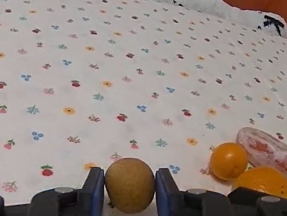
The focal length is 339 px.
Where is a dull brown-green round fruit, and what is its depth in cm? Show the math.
Pixel: (129, 184)
Edges: (130, 158), (130, 213)
Size in pixels = 213 − 158 = 55 px
True size ≈ 2.6 cm
Distance from the camera = focal length × true size / size in pixels = 339 × 2.6 / 55 = 16.0 cm
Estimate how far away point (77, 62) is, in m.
0.28
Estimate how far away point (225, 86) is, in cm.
31.8
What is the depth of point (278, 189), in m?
0.17
